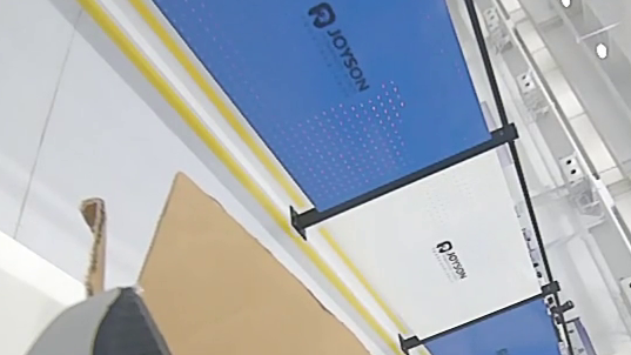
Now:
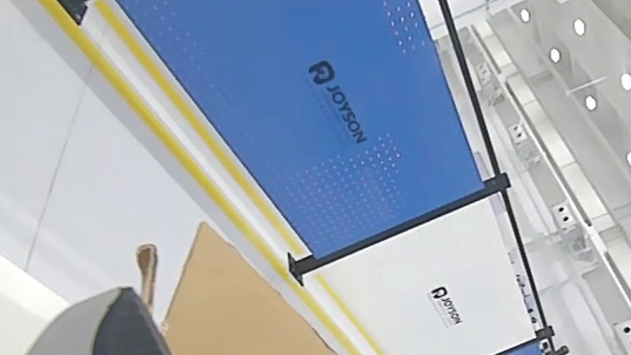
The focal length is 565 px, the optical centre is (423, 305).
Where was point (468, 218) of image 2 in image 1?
[474, 170]
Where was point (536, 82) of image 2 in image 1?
[545, 28]
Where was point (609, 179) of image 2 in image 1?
[619, 130]
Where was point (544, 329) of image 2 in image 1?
[549, 284]
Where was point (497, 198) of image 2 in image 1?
[504, 149]
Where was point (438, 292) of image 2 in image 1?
[443, 246]
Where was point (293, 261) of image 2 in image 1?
[295, 214]
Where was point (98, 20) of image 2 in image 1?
out of view
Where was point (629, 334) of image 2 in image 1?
out of view
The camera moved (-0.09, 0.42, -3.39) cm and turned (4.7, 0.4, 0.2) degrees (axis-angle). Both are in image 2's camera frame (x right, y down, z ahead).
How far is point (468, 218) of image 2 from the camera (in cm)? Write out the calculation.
In image 1: (474, 170)
Lens distortion: small
With the camera's turn undone = (474, 170) rotated by (-4.7, -0.4, -0.2) degrees = (469, 218)
Disparity in x = 469 - 468 = 1 px, too small to triangulate
Depth ≈ 277.8 cm
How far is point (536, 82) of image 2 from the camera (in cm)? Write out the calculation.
In image 1: (545, 28)
Lens distortion: small
With the camera's turn undone = (545, 28) rotated by (-4.7, -0.4, -0.2) degrees = (536, 83)
Disparity in y = 83 - 82 = 1 px, too small to triangulate
Depth ≈ 901.5 cm
